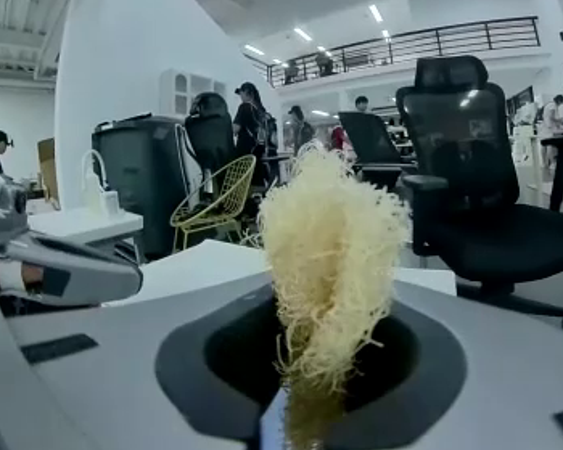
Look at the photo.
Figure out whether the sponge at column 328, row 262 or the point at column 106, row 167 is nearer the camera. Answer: the sponge at column 328, row 262
